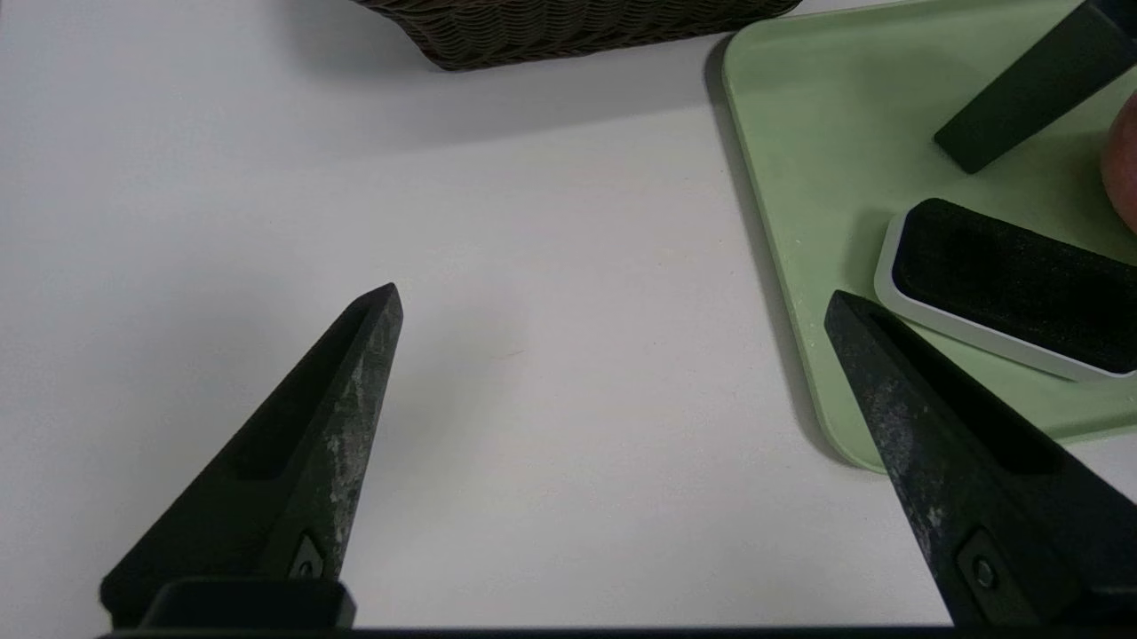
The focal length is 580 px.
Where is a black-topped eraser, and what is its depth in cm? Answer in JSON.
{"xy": [997, 285], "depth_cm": 27.7}
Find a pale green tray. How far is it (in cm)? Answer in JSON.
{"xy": [850, 81], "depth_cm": 34.6}
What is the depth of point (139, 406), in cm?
29.5
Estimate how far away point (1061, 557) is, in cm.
6.5
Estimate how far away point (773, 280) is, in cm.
31.5
